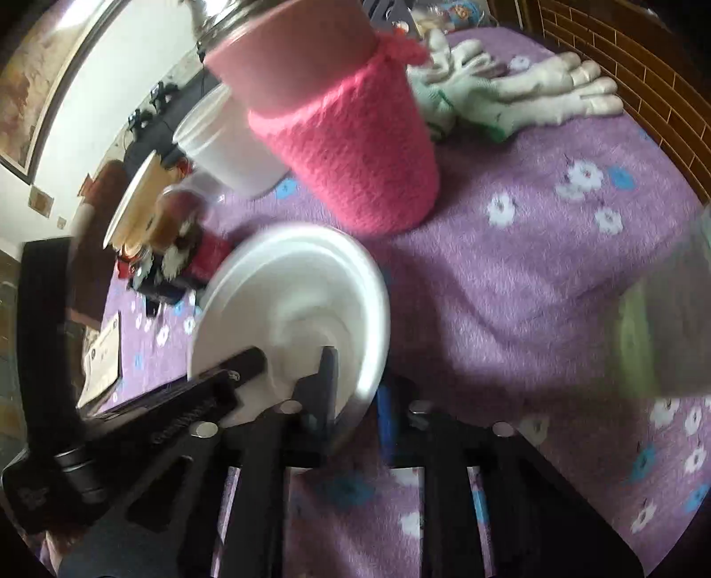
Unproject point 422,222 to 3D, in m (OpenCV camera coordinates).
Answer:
(0.043, -0.042, 0.159)

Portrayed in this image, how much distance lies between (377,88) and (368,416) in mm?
153

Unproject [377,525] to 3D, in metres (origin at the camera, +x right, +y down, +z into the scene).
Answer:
(0.014, 0.129, 0.109)

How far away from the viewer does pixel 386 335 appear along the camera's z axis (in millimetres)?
100

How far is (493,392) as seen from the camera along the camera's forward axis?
0.113m

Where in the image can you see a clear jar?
[667, 320]

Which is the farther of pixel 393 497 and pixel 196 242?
pixel 196 242

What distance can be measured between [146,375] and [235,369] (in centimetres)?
21.9

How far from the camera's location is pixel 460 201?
0.152 m

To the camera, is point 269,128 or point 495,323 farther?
point 495,323

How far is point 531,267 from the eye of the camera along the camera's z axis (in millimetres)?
122

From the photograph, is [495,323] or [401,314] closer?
[495,323]

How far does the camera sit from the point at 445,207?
155mm

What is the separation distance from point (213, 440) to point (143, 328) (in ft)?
1.070

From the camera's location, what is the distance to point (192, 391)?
0.097 m

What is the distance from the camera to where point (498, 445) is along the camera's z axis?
6.3 centimetres

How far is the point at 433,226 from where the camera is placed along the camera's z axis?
0.155m

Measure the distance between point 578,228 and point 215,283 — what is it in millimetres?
227
